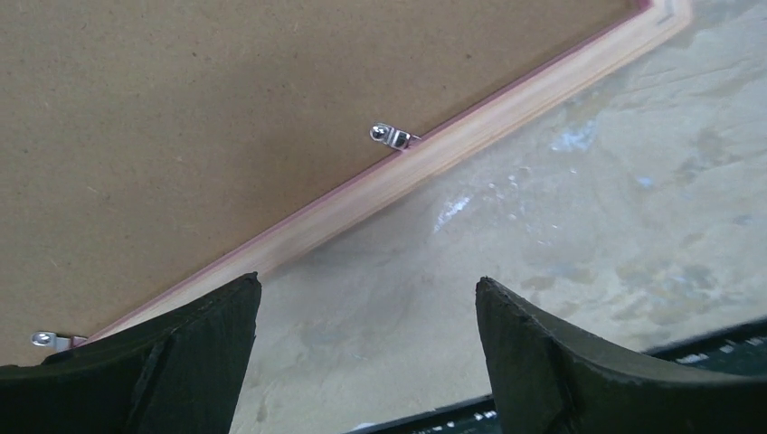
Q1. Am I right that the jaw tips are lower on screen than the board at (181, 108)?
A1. Yes

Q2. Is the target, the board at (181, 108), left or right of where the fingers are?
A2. Left

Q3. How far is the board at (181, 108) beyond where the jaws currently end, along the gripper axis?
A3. About 4.9 centimeters

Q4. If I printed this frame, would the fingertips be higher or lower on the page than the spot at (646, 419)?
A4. Higher

